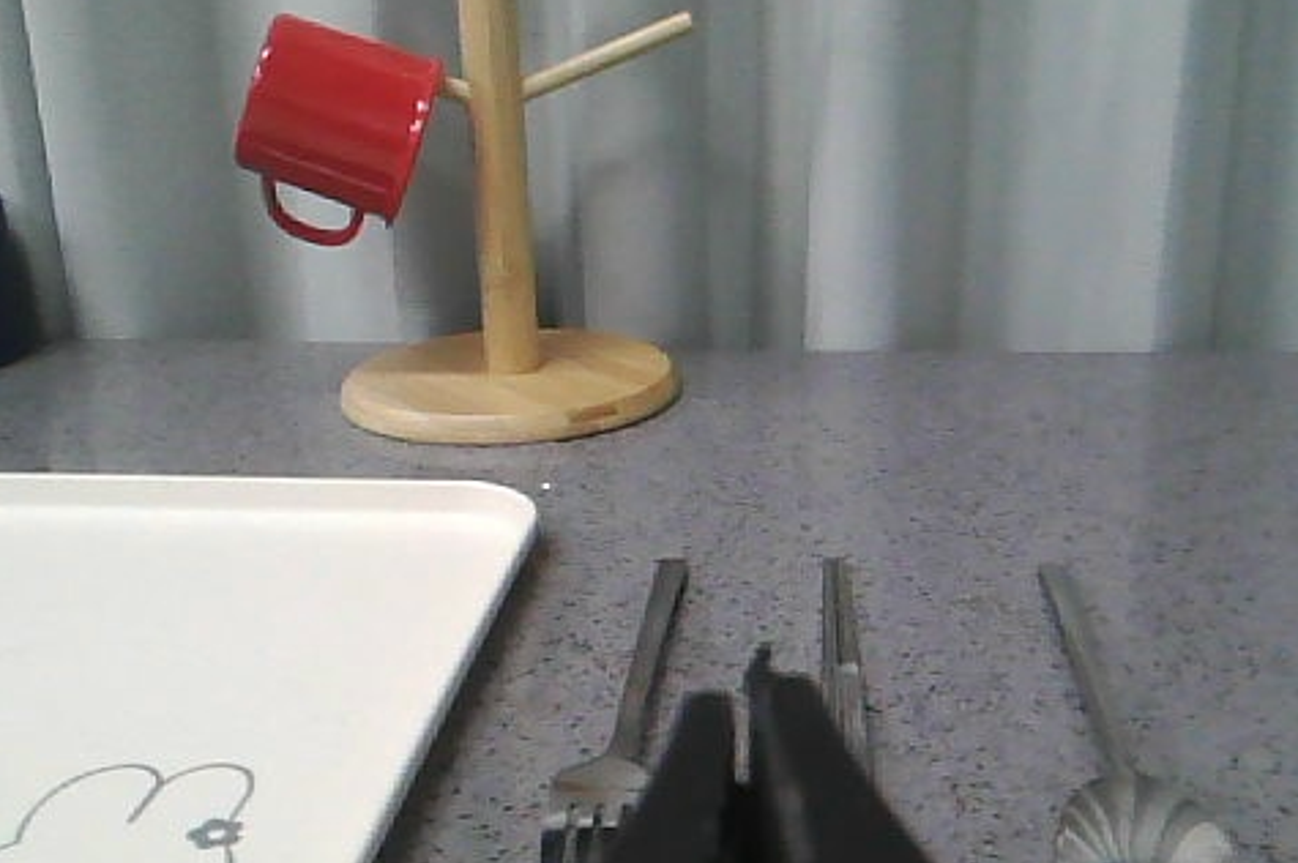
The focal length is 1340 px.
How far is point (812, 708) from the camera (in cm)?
10.6
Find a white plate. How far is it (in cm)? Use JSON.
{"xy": [154, 700], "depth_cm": 35.4}
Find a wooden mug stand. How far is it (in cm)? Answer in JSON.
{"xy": [520, 380], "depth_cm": 59.2}
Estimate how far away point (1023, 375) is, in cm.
64.3
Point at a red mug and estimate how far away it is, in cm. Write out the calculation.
Location: (337, 107)
Endpoints: (244, 109), (413, 163)
Span in pixels = sqrt((413 - 244)^2 + (163 - 109)^2) = 177 px
True span ≈ 6.7 cm
Distance from the camera = focal length * true span / span in pixels = 1340 * 6.7 / 177 = 50.7 cm
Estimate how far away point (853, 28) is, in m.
0.626
